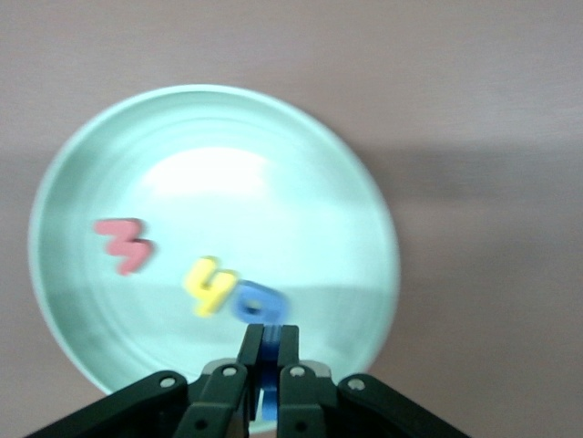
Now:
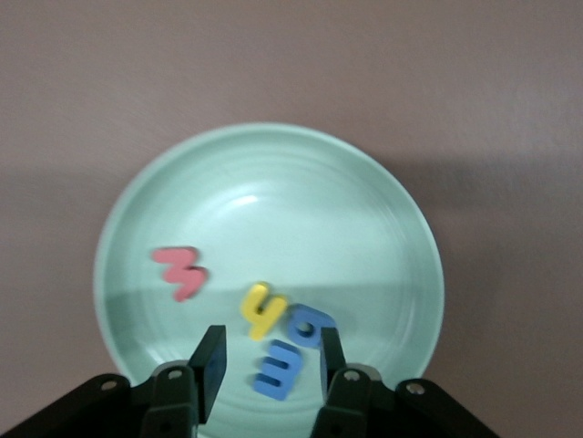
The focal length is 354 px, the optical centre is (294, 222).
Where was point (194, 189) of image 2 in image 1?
[136, 157]
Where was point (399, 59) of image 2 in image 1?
[356, 18]
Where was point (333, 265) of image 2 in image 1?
[284, 240]
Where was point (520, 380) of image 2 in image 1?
[479, 365]
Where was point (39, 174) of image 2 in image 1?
out of view
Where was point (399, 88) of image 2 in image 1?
[356, 50]
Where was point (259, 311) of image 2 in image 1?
[204, 286]
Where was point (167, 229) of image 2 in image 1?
[109, 199]
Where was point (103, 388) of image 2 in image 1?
on the gripper
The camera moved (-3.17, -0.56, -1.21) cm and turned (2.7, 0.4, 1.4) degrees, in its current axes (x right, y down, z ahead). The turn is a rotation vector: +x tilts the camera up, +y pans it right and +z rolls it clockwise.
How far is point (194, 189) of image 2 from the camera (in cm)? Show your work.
In image 1: (136, 157)
Lens distortion: small
With the camera's turn undone = (136, 157) rotated by (-2.7, -0.4, -1.4) degrees = (133, 178)
Parallax in x = 133 − 194 = -61 px
Pixels from centre = 133 − 294 = -161 px
Depth = (focal length × move right − pixels from centre × move ahead) / parallax = (354 × (-3.17) − (-161) × (-1.21)) / (-61) = (-1122.18 − 194.81) / (-61) = -1316.99 / (-61) = 21.6 cm
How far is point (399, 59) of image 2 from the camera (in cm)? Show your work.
In image 1: (356, 18)
Lens distortion: small
With the camera's turn undone = (356, 18) rotated by (-2.7, -0.4, -1.4) degrees = (347, 38)
Parallax in x = 347 − 399 = -52 px
Pixels from centre = 347 − 294 = 53 px
Depth = (focal length × move right − pixels from centre × move ahead) / parallax = (354 × (-3.17) − 53 × (-1.21)) / (-52) = (-1122.18 − (-64.13)) / (-52) = -1058.05 / (-52) = 20.3 cm
